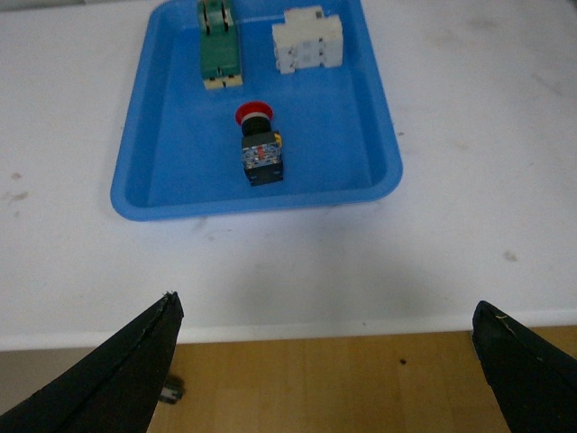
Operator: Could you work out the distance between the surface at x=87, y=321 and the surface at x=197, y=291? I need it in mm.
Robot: Approximately 99 mm.
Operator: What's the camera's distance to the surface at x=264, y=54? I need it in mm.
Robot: The camera is 445 mm from the surface at x=264, y=54.
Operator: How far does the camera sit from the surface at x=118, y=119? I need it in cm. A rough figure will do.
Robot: Around 42 cm.
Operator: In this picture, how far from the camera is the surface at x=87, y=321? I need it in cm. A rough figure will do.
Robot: Around 31 cm.
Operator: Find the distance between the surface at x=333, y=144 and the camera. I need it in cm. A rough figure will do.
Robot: I'd estimate 37 cm.
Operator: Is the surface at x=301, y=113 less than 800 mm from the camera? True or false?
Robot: True
